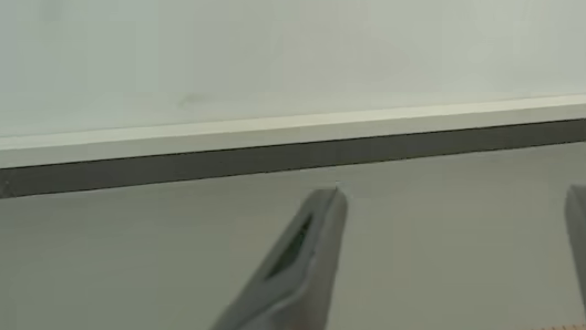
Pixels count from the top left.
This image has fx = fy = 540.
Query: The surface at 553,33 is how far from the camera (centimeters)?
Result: 47.7 centimetres
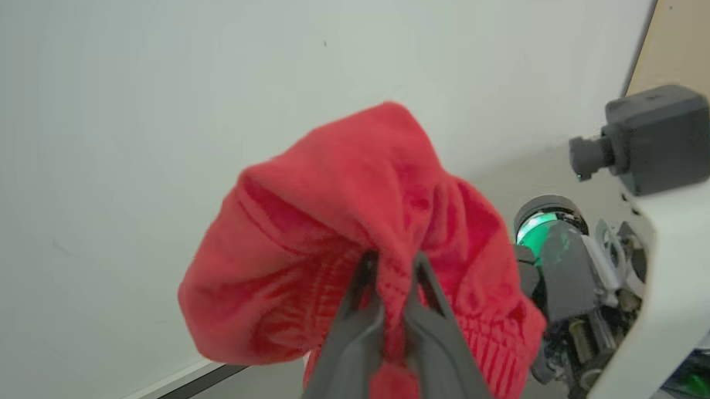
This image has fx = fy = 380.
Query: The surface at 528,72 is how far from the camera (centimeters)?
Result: 100.6 centimetres
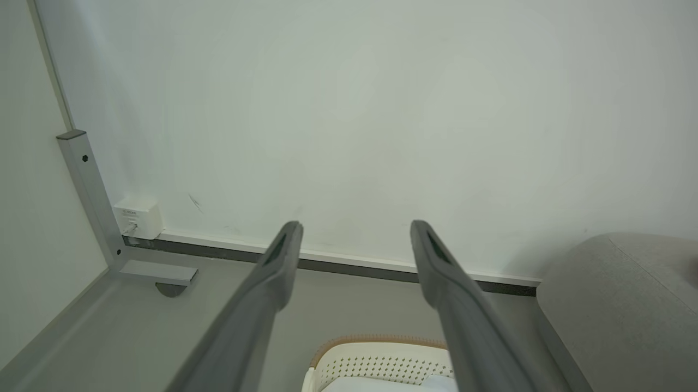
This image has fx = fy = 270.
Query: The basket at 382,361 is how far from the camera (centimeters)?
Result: 48.3 centimetres
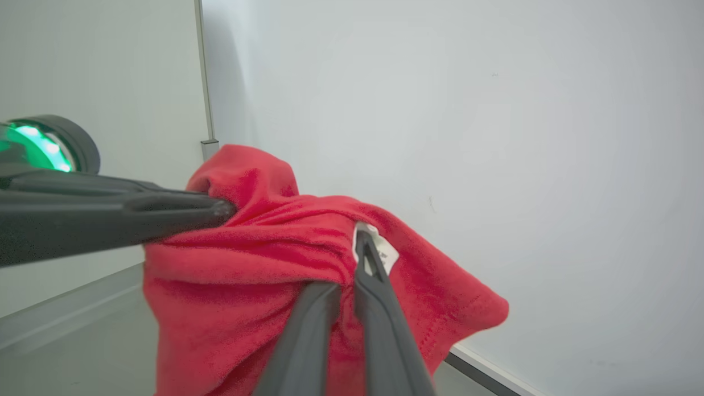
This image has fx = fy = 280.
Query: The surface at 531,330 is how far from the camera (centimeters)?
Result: 50.5 centimetres
